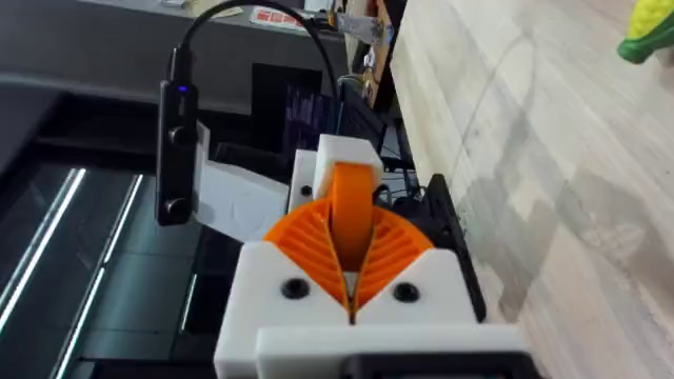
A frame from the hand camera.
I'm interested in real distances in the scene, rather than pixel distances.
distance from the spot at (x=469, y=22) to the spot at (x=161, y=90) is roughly 1.2 ft
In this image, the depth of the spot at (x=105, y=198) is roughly 11.9 ft.
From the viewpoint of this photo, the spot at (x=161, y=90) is 1.0 ft away.
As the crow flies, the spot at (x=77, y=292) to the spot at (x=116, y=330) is 1.5 ft.
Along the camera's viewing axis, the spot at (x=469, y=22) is 1.5 ft out.
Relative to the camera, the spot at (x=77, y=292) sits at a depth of 10.6 ft.
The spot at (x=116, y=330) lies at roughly 10.9 ft from the camera.
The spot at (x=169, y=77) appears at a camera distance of 1.0 ft.
